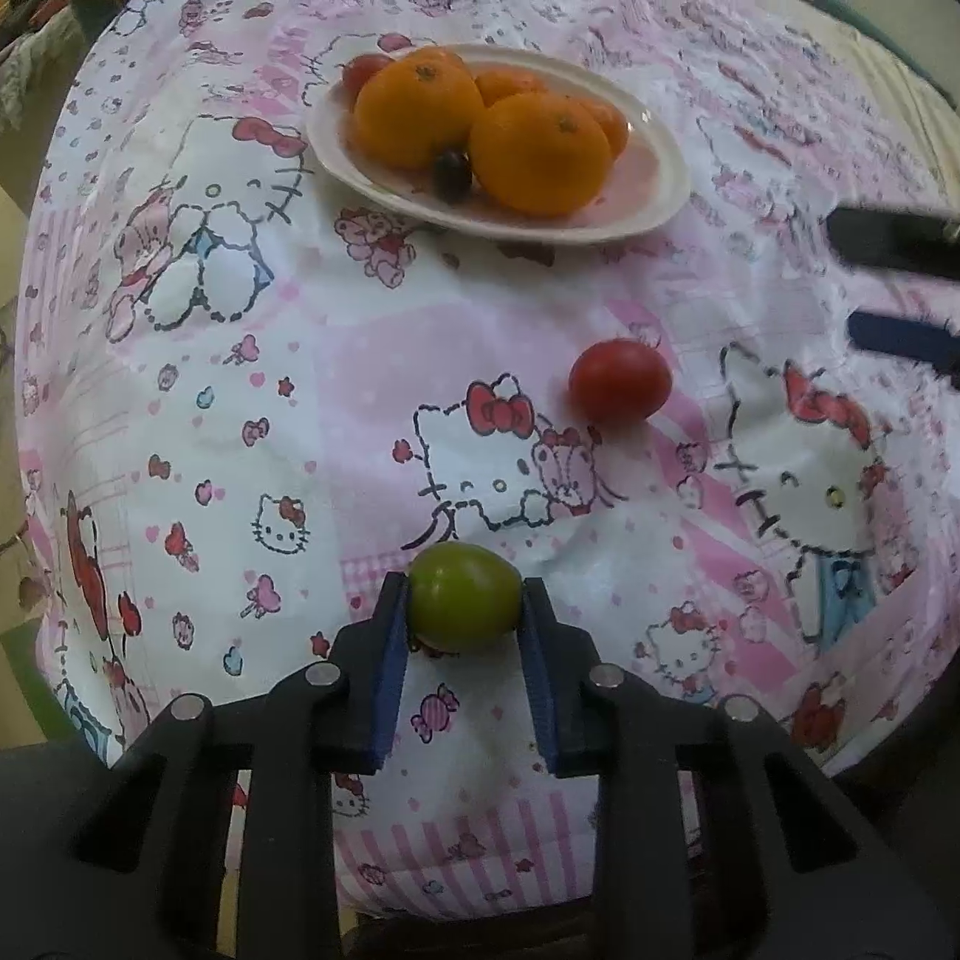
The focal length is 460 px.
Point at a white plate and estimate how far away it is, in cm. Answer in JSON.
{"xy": [645, 188], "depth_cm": 18.7}
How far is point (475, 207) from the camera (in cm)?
17.6
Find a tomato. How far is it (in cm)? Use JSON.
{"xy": [621, 381], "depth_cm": 14.5}
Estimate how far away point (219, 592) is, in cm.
11.8
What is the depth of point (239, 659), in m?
0.114
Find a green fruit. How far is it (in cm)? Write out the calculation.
Pixel: (465, 594)
Opposite edges: (409, 597), (520, 597)
Size in the image = 520 - 409 = 111 px
True size ≈ 2.8 cm
Depth = focal length × true size / size in the image = 460 × 2.8 / 111 = 11.6 cm
